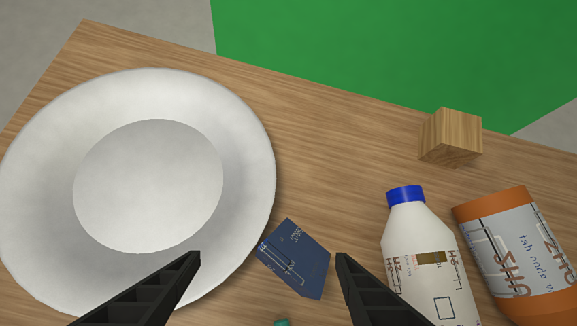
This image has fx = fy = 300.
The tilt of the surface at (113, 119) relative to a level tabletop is 21°.
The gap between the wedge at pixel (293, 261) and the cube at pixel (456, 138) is 0.133 metres.
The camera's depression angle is 66°.
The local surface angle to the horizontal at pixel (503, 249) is 55°.
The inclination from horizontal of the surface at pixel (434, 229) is 28°.
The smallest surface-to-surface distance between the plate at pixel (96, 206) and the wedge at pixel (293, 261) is 0.004 metres.
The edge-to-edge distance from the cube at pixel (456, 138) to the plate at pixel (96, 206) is 0.148 metres.
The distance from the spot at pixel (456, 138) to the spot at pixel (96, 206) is 0.316 metres.
